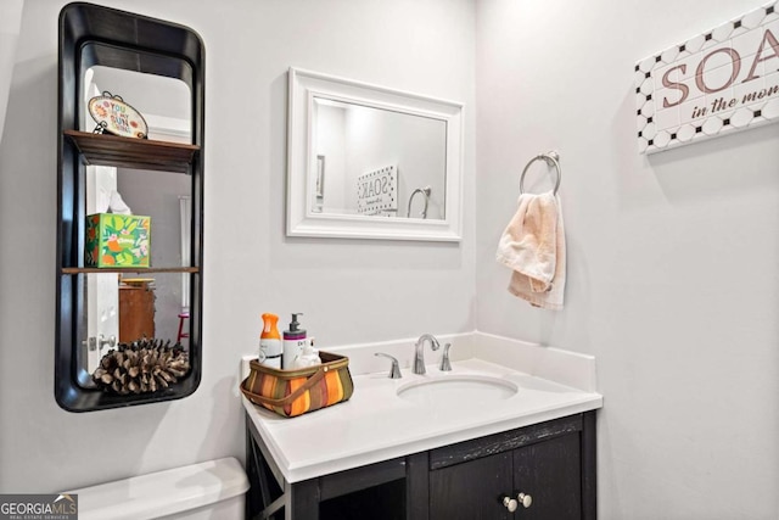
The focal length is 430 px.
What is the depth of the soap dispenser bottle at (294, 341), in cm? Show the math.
Edge pixels: (294, 313), (294, 368)
Real size ≈ 15.8 cm
Apparent size = 368 − 313 = 55 px
Distance = focal length × real size ÷ apparent size = 430 × 15.8 ÷ 55 = 123.5 cm
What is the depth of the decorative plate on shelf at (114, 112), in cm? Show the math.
Edge pixels: (87, 109), (145, 120)
Real size ≈ 16.2 cm
Apparent size = √((145 − 87)² + (120 − 109)²) = 59 px
Distance = focal length × real size ÷ apparent size = 430 × 16.2 ÷ 59 = 118.1 cm
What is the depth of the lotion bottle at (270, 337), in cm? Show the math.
Edge pixels: (273, 313), (270, 367)
Real size ≈ 15.4 cm
Apparent size = √((273 − 270)² + (367 − 313)²) = 54 px
Distance = focal length × real size ÷ apparent size = 430 × 15.4 ÷ 54 = 122.6 cm
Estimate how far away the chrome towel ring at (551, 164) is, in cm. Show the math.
Edge pixels: (554, 151), (555, 194)
Real size ≈ 14.8 cm
Apparent size = √((555 − 554)² + (194 − 151)²) = 43 px
Distance = focal length × real size ÷ apparent size = 430 × 14.8 ÷ 43 = 148.0 cm
